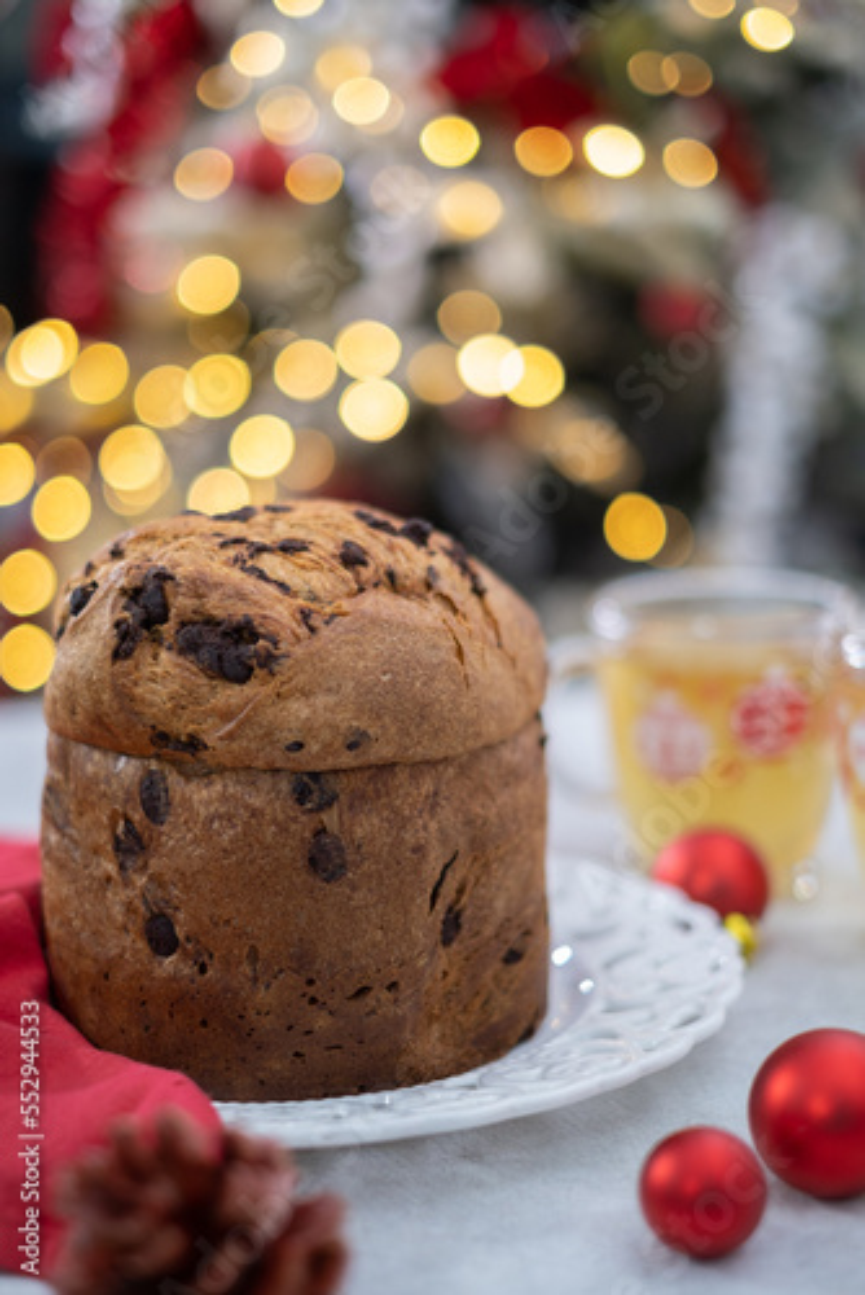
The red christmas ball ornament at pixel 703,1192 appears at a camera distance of 0.631 m.
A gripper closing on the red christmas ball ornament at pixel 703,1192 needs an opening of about 0.036 m.
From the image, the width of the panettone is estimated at 0.154 m.
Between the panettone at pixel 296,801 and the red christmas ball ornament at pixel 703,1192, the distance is 0.171 m.
